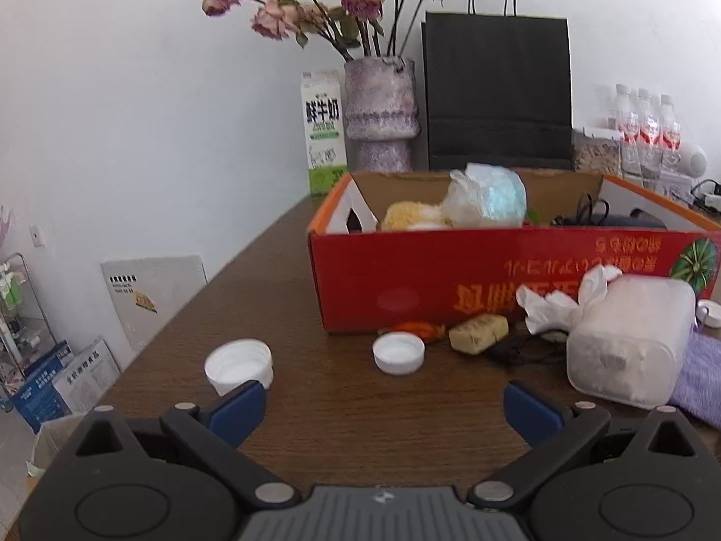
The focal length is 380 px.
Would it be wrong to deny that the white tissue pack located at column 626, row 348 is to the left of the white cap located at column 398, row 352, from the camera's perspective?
No
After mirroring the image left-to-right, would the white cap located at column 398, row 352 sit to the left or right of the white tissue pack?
Right
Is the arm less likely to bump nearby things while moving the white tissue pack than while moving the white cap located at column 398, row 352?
No
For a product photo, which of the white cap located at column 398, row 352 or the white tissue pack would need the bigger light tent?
The white tissue pack
